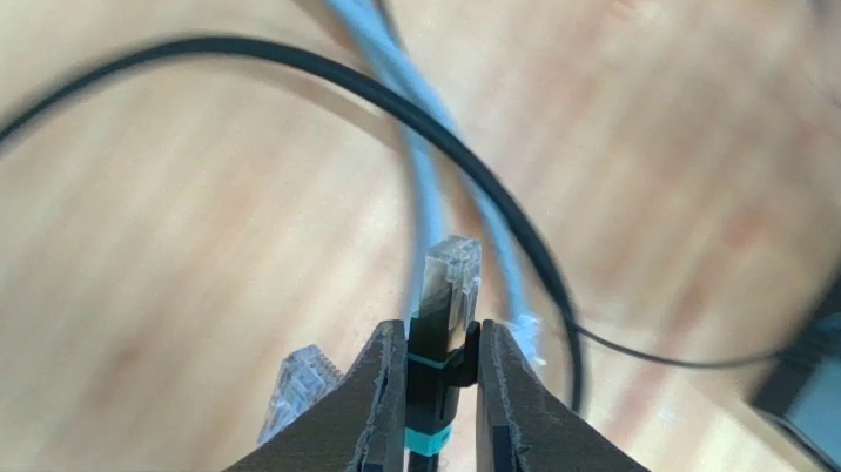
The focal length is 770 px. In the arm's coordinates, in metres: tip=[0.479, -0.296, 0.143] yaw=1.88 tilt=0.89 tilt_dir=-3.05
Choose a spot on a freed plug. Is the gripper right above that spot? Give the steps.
Freed plug: at (450, 283)
Spot straight below the gripper: (354, 298)
Error right in the picture ≈ -0.001 m
Error up in the picture ≈ 0.013 m
Picture right, in the arm's axes = (cos(yaw), sin(yaw)) = (cos(1.88), sin(1.88)) = (-0.304, 0.953)
Picture up, in the arm's axes = (-sin(yaw), cos(yaw)) = (-0.953, -0.304)
Move = error right × picture right + error up × picture up = -0.001 × (-0.304, 0.953) + 0.013 × (-0.953, -0.304) = (-0.012, -0.005) m
Goal = tip + move = (0.479, -0.296) + (-0.012, -0.005) = (0.467, -0.301) m
Distance to move = √((-0.012)² + (-0.005)²) = 0.013 m
Lined up (within 0.02 m)? 0.013 < 0.02, so yes
